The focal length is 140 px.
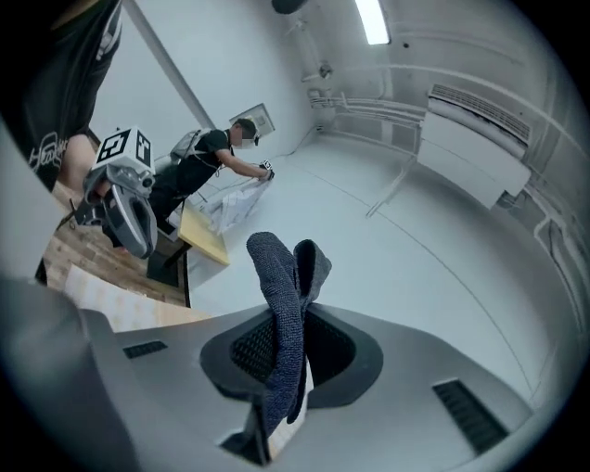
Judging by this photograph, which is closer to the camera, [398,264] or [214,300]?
[398,264]

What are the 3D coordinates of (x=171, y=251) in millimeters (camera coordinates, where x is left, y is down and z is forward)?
(1714, 224, 1561)

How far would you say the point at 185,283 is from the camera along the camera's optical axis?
143.2cm

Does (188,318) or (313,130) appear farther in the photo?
(313,130)

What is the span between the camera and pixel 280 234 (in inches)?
53.69

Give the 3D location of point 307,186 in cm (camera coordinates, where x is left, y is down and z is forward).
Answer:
(-15.1, -59.1, 162.6)

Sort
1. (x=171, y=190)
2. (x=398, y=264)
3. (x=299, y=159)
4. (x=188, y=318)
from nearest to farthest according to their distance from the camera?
(x=188, y=318) < (x=398, y=264) < (x=171, y=190) < (x=299, y=159)

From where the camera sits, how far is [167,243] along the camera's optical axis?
1.57 meters

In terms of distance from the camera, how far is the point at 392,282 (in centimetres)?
83.4

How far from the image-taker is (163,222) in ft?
4.79

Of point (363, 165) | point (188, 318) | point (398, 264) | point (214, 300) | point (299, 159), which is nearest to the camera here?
point (188, 318)

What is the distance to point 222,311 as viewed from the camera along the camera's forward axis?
110.5cm

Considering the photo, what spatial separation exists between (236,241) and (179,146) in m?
1.11

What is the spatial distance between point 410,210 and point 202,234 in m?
1.97

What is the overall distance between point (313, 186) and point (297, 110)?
1468 millimetres

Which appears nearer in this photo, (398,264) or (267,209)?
(398,264)

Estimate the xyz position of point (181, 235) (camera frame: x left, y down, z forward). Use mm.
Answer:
(886, -5, 917)

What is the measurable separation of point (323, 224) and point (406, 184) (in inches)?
40.80

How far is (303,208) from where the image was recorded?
1461 millimetres

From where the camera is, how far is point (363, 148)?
1739 mm

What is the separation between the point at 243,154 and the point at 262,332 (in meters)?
2.41

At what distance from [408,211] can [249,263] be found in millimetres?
1565

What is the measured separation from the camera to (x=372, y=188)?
1.31 meters
